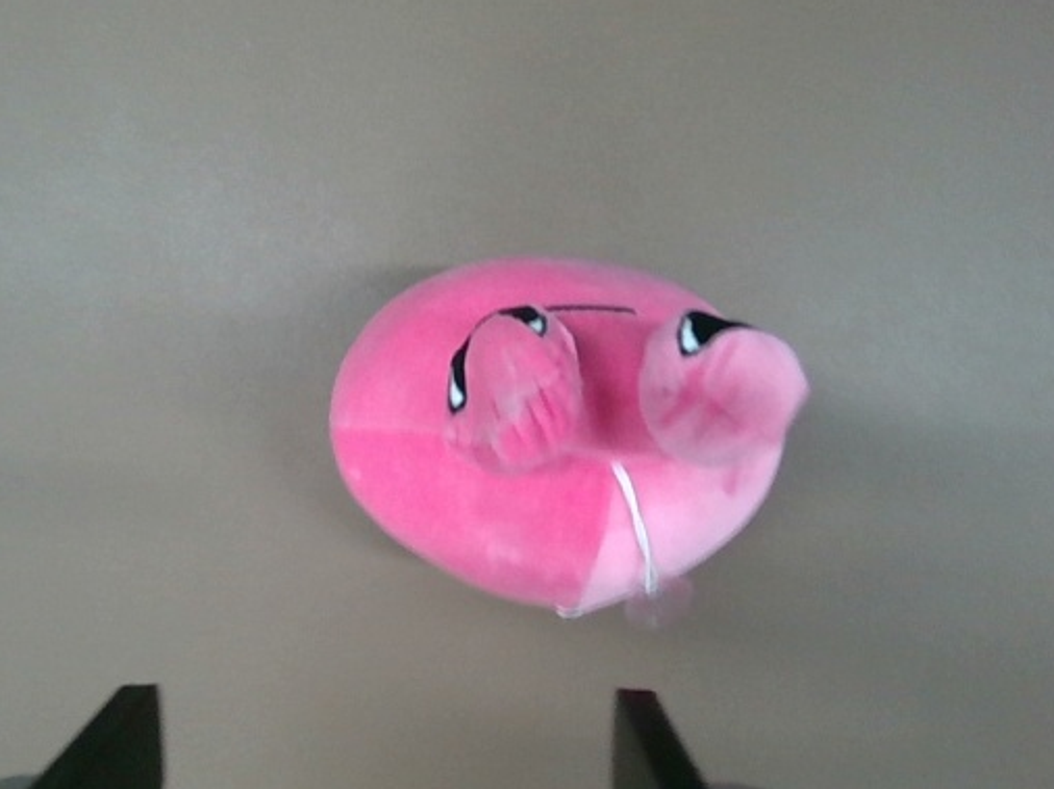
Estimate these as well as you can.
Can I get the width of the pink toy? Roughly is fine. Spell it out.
seventeen centimetres
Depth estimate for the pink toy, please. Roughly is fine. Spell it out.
twenty-three centimetres
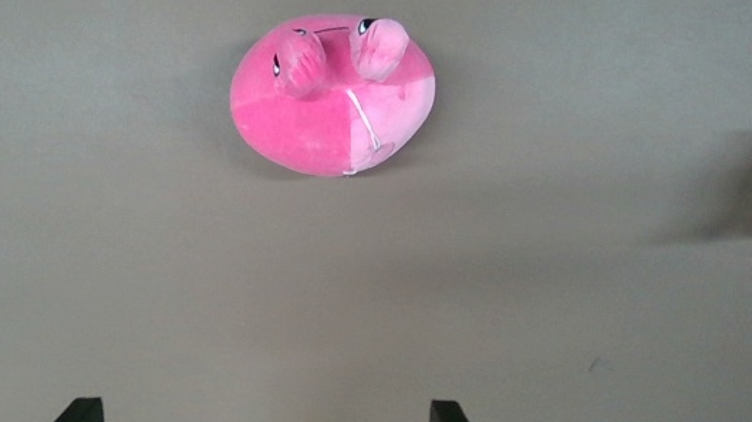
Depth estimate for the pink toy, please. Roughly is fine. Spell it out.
forty-five centimetres
